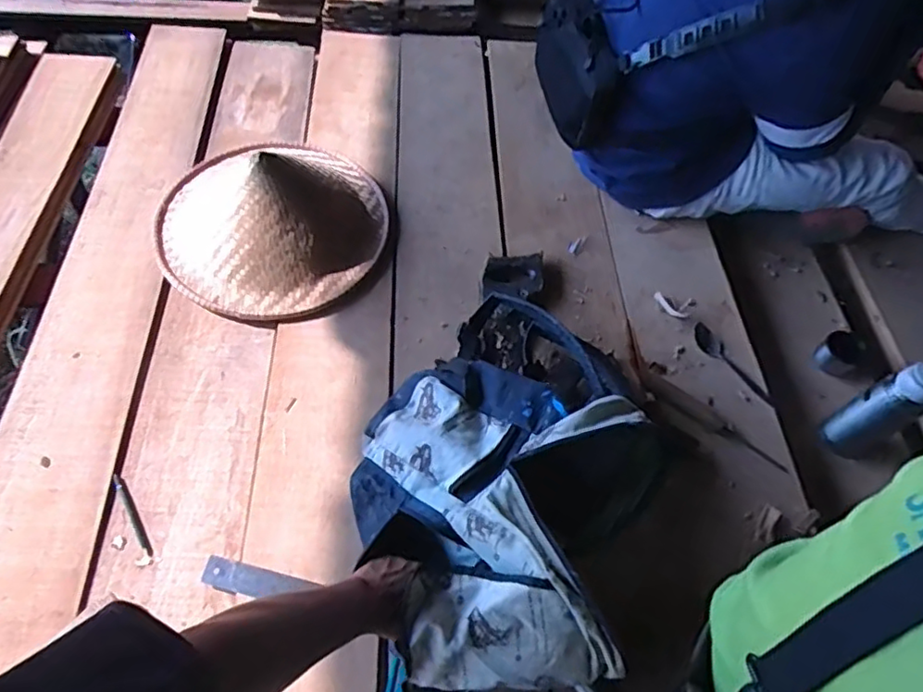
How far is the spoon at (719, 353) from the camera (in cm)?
97.9
